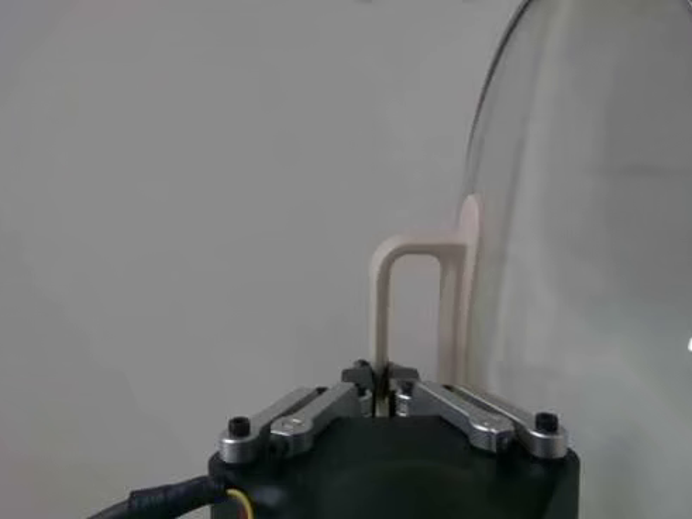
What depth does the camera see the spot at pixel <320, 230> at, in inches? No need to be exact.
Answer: 23 inches
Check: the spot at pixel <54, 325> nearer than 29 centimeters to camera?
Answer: no
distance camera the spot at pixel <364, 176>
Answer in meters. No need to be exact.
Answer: 0.58 meters
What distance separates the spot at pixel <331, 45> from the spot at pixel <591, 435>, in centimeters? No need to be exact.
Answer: 48 centimeters
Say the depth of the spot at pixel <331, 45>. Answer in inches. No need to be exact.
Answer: 22 inches
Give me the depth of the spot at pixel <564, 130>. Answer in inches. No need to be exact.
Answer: 16 inches
